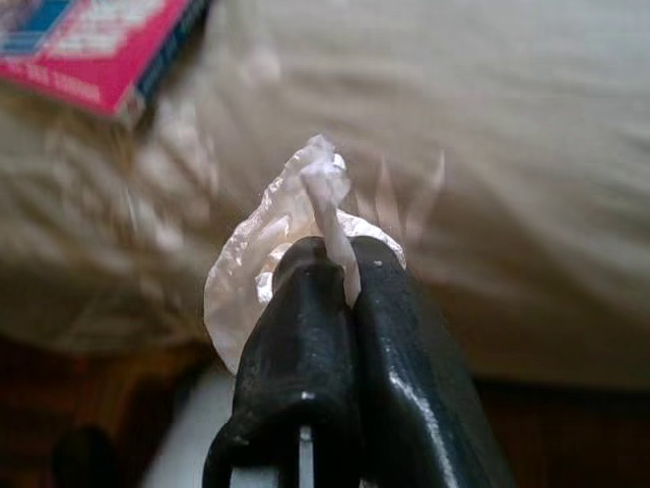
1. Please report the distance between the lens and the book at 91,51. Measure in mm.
201 millimetres
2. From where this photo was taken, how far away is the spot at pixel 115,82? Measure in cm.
19.6 centimetres
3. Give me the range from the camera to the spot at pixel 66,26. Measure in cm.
20.6 centimetres
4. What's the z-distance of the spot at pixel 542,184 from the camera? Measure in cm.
20.3 centimetres
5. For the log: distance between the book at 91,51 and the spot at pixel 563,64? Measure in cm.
24.5 centimetres
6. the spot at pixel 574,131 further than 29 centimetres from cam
Nope
